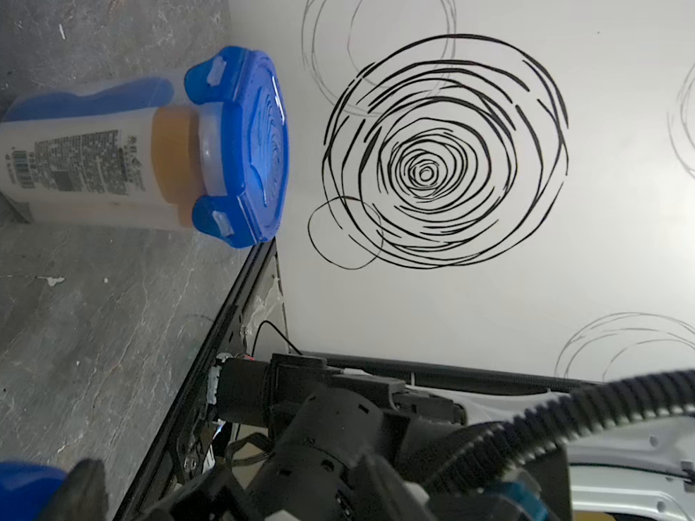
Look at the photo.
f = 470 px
**Question:** how far away is the spot at (97, 247) from the camera in this shot
**Answer:** 309 millimeters.

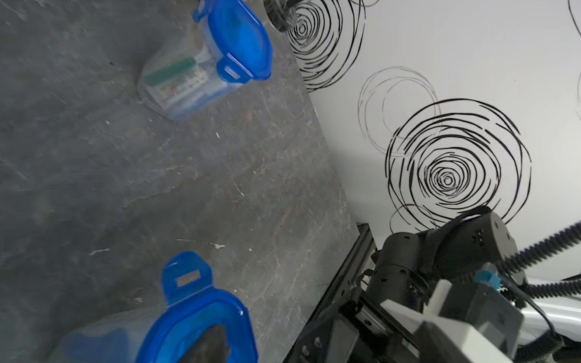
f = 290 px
**Question:** how far away is the spot at (371, 8) from the camera in this shot
**Answer:** 638 millimeters.

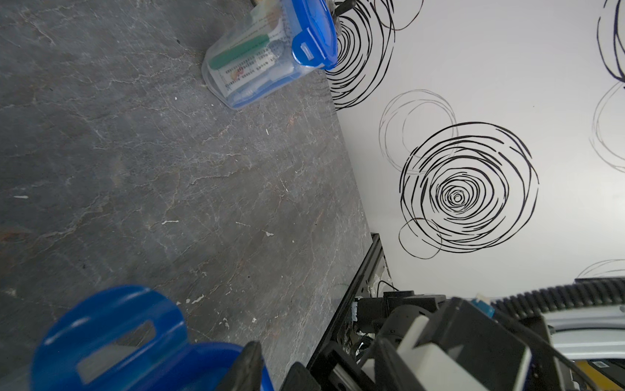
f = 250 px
**Question:** how far away is the spot at (176, 116) from the camera in this shot
**Answer:** 260 millimeters.

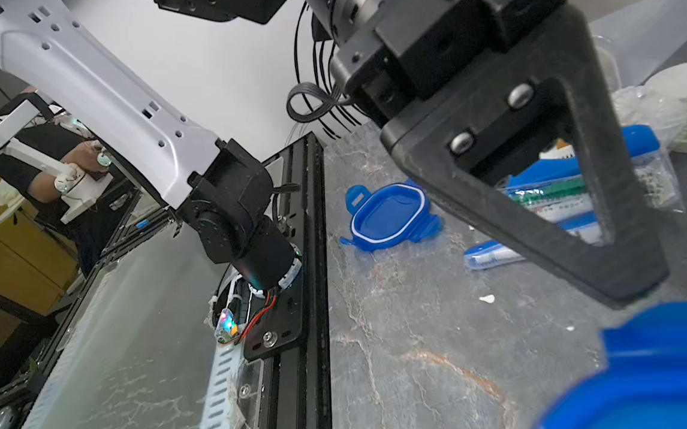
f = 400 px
**Question:** how far away is the spot at (270, 140) from the camera in this shot
**Answer:** 716 millimeters.

